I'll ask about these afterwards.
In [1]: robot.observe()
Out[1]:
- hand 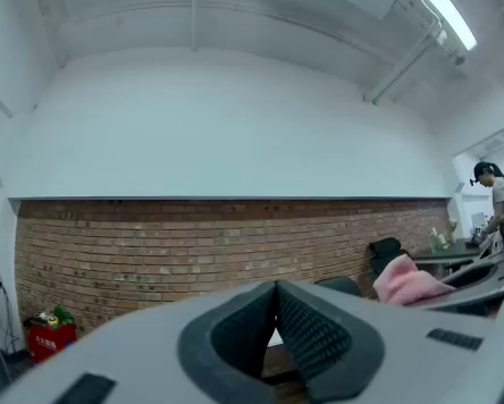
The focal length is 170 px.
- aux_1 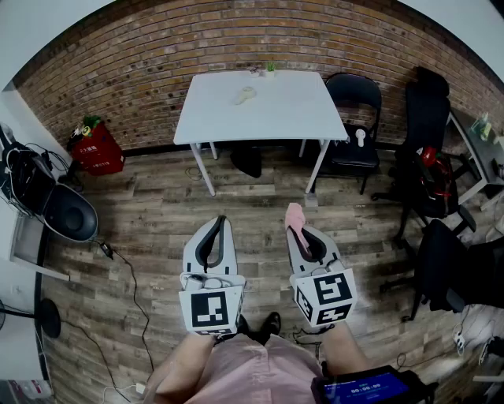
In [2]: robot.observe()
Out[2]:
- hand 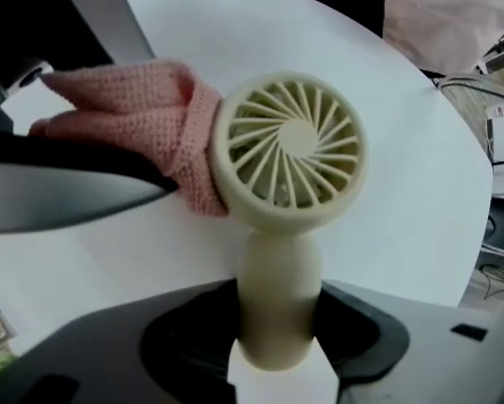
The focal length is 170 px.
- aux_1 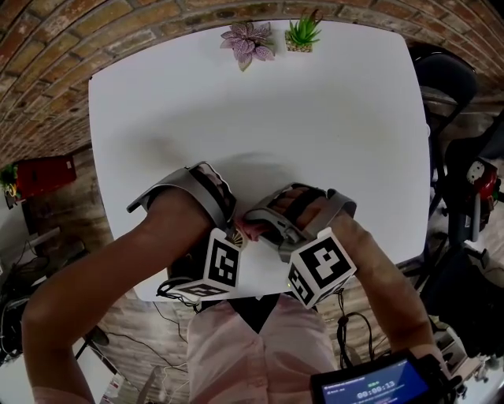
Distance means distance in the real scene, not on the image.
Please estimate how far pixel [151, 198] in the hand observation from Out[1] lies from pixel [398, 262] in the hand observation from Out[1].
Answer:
Best guess: 122.9 cm.
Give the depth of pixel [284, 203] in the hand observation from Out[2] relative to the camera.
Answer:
6.3 cm, roughly.
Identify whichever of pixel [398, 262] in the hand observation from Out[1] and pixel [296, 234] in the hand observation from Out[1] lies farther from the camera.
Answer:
It would be pixel [296, 234] in the hand observation from Out[1].
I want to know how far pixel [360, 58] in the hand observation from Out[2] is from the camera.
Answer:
10.2 cm from the camera.
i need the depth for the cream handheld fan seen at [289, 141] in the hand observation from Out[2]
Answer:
Roughly 6.3 cm.
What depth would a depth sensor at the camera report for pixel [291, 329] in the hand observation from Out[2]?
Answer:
That's 6.9 cm.
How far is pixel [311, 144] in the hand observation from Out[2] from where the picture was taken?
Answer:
Roughly 6.3 cm from the viewpoint.
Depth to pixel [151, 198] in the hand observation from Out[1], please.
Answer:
Pixel [151, 198] in the hand observation from Out[1] sits about 105.7 cm away.
